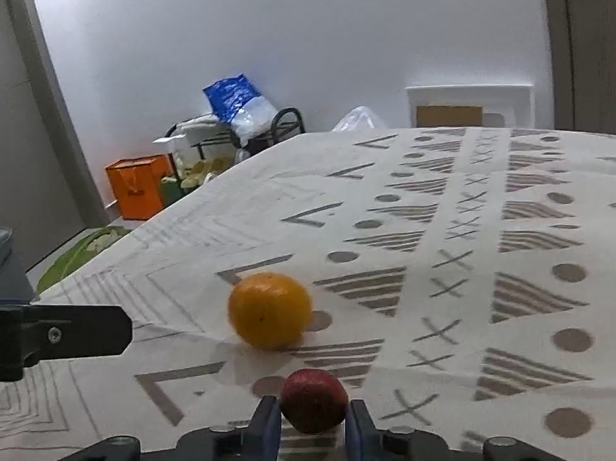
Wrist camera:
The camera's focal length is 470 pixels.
Operator: In a re-render with exponential distance fog, which would show stronger contrast, the small dark red fruit at column 315, row 399 or the orange at column 269, row 308?
Robot: The small dark red fruit
Operator: If the camera focused exactly on the small dark red fruit at column 315, row 399, would the orange at column 269, row 308 be blurred because it lies behind the focus or in front of the focus?
Robot: Behind the focus
